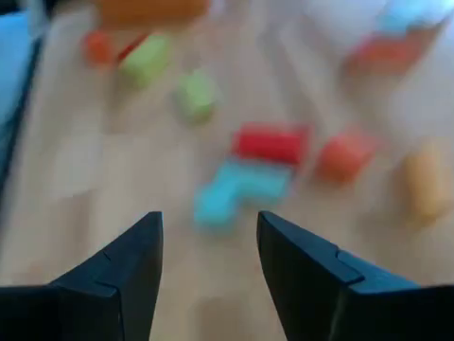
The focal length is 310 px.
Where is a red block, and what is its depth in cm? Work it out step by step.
Position in the image: (266, 142)
Opposite edges: (236, 136), (307, 147)
Size in the image = √((307 − 236)² + (147 − 136)²) = 72 px
Physical size ≈ 6.0 cm
Distance from the camera = focal length × physical size / size in the image = 310 × 6.0 / 72 = 25.8 cm
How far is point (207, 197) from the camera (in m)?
0.26
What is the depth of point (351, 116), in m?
0.29
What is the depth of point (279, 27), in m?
0.38
